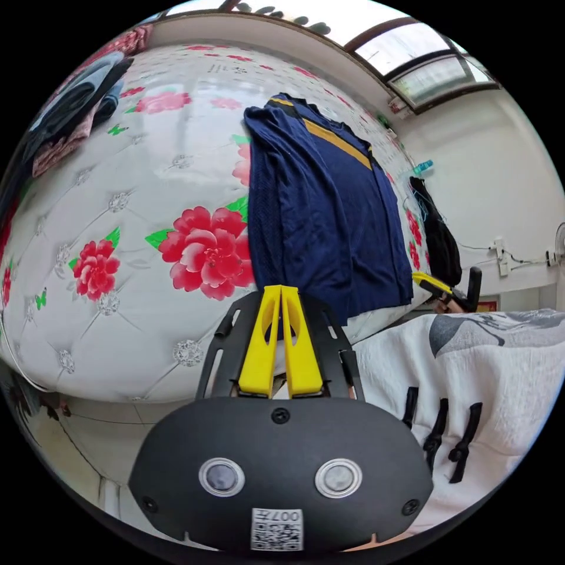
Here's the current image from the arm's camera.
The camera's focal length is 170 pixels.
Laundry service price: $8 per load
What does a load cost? $8 per load
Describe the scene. A navy garment with a mustard-yellow stripe is laid out on a white surface printed with red flowers and green leaves. A black gripper with yellow fingers is in the foreground, and another yellow-and-black tool is at the right. Other clothes are piled at the upper left, and there are windows at the top.
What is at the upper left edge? It is a pile of clothes or fabric.
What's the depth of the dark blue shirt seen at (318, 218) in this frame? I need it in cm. 30.9 centimeters
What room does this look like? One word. Bedroom
